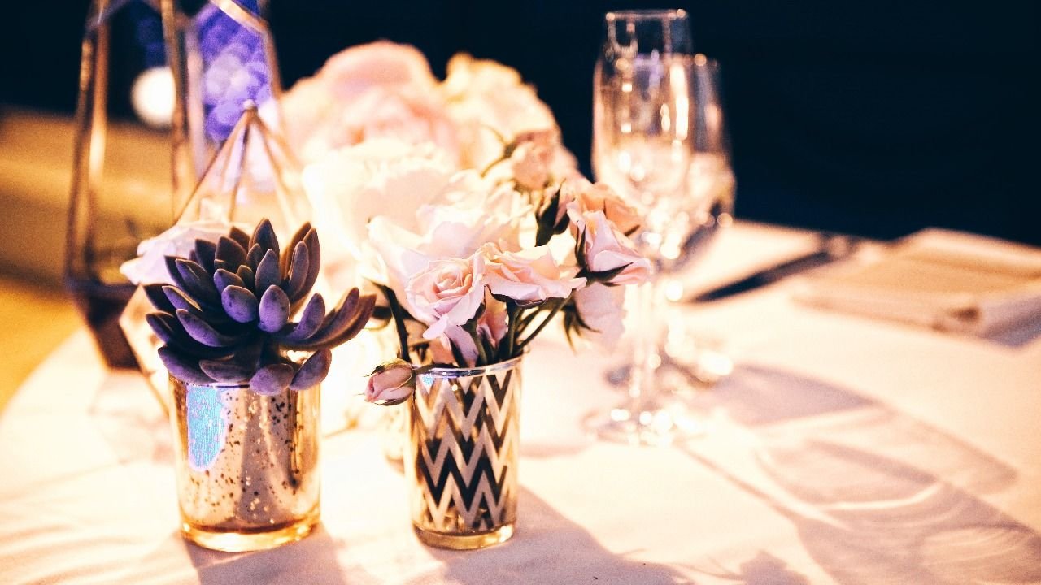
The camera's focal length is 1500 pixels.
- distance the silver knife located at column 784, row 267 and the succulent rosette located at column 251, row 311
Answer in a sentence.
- Taking depth into account, the silver knife located at column 784, row 267 and the succulent rosette located at column 251, row 311 are 57.4 centimetres apart.
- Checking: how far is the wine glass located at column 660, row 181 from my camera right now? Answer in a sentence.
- The camera sees the wine glass located at column 660, row 181 at a depth of 79.6 centimetres.
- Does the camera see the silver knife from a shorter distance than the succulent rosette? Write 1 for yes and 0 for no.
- 0
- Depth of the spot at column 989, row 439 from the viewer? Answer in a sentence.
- The z-distance from the camera to the spot at column 989, row 439 is 74.6 centimetres.
